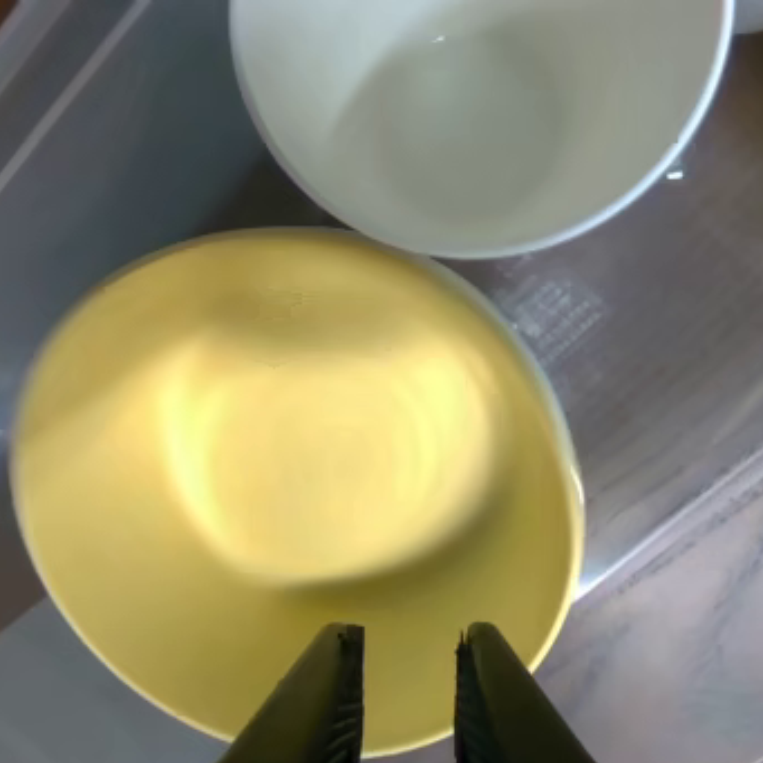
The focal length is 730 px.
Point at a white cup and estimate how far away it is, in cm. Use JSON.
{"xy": [473, 121], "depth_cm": 18.9}
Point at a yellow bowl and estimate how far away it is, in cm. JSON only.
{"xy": [294, 462], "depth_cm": 19.6}
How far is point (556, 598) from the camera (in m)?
0.157
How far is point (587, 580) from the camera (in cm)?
22.2
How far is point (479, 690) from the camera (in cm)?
7.4
